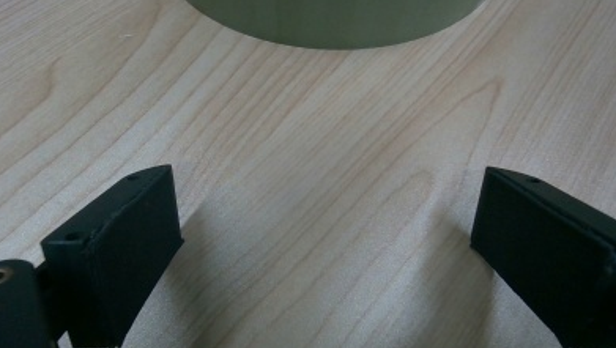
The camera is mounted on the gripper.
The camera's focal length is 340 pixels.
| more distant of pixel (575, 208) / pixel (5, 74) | Pixel (5, 74). |
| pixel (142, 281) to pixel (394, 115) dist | 0.091 m. |
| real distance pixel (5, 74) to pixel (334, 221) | 0.132 m. |
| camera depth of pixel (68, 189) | 0.103 m. |
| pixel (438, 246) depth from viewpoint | 0.099 m. |
